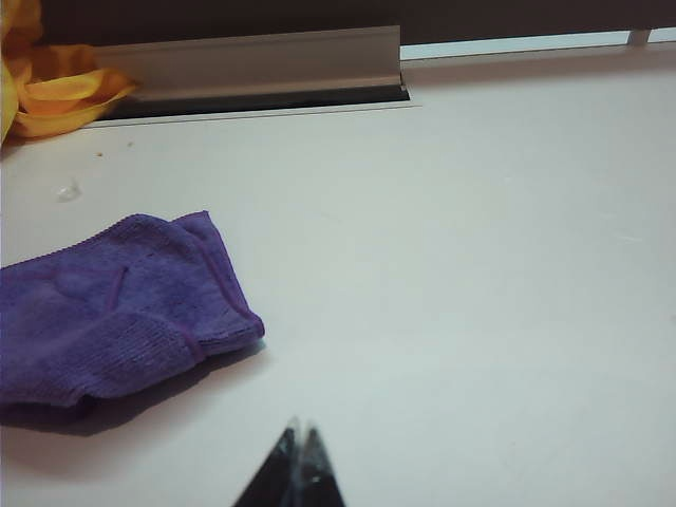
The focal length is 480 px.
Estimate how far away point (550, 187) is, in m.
0.374
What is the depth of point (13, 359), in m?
0.235
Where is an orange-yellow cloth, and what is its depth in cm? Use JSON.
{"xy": [47, 86], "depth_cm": 50.9}
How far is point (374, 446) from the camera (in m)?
0.216
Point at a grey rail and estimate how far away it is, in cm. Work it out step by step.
Location: (252, 63)
Edges: (134, 82), (400, 63)
Apparent span = √((400 − 134)² + (82 − 63)²) = 267 px
Physical span ≈ 32.4 cm
Distance from the camera = focal length × physical span ÷ apparent span = 480 × 32.4 ÷ 267 = 58.2 cm
